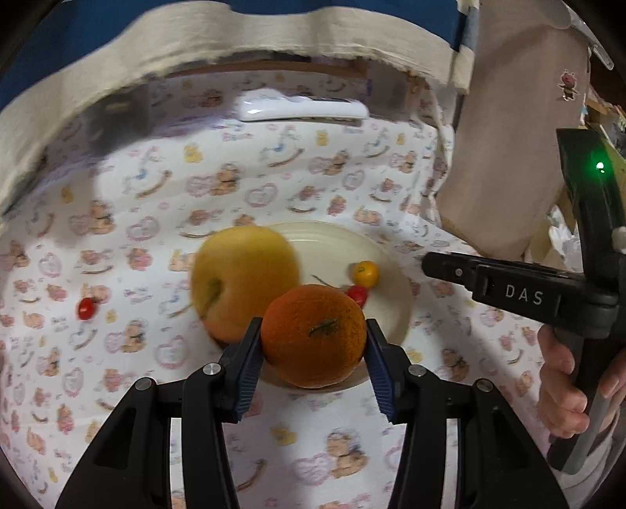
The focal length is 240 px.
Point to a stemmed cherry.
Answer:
(358,294)

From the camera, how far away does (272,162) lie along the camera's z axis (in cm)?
22.4

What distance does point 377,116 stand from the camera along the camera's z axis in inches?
10.72

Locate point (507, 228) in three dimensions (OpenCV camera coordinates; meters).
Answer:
(0.313, -0.053, 0.287)

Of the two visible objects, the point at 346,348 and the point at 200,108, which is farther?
the point at 200,108

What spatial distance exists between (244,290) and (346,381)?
3.76 inches

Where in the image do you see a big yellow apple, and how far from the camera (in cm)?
(245, 279), 14.3 cm

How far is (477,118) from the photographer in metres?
0.264

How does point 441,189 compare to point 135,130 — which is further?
point 441,189

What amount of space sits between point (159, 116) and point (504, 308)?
0.360 metres

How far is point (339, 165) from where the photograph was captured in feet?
0.901

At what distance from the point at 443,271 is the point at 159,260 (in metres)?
0.279

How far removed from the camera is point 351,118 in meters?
0.225

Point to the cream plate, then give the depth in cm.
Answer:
(391, 281), 23.6 cm

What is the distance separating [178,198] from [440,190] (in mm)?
419

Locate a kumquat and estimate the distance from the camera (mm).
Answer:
(366, 272), 230 mm

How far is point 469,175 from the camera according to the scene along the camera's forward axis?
323 millimetres

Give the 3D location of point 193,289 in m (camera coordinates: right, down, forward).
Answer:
(-0.085, 0.020, 0.159)

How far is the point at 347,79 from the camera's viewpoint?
31.2 cm

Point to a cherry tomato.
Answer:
(85,309)

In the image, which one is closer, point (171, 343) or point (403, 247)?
point (171, 343)

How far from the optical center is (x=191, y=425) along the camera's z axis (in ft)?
0.158
